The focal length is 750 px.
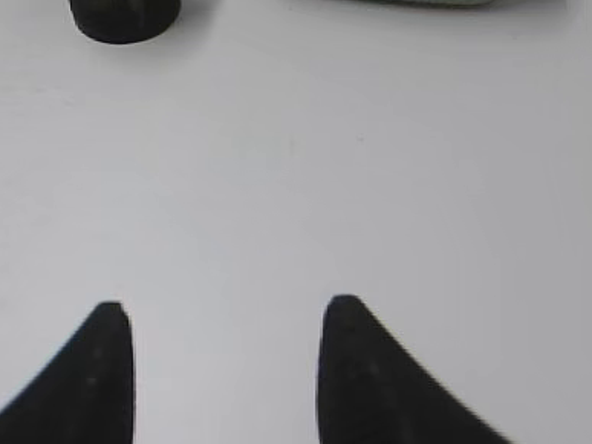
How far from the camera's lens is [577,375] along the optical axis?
0.354 m

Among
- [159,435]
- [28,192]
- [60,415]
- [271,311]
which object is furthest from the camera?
[28,192]

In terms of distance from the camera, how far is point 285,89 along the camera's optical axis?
0.463 metres

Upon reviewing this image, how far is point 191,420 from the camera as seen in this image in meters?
0.337

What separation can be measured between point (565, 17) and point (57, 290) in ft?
1.193

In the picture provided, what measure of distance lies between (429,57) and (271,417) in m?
0.257

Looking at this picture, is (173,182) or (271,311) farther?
(173,182)

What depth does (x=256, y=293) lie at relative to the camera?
376 millimetres

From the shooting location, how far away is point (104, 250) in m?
0.390

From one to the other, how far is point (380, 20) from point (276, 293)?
0.222 metres

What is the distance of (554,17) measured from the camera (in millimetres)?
504

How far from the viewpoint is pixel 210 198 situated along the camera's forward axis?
41.2cm

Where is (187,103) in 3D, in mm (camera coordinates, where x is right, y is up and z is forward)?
(-67, 73, 456)

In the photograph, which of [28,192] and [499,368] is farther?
[28,192]

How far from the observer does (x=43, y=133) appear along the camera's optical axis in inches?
17.33

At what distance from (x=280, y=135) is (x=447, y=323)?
147 mm

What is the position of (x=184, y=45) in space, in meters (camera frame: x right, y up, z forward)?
(-0.074, 0.117, 0.489)

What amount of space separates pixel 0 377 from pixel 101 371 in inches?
11.28

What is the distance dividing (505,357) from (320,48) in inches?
9.10

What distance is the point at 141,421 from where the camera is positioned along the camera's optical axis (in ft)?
1.103

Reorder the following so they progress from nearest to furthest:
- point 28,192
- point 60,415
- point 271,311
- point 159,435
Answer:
point 60,415 → point 159,435 → point 271,311 → point 28,192

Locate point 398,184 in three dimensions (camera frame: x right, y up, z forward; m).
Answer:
(0.056, 0.021, 0.418)

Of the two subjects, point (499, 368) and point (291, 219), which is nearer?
point (499, 368)
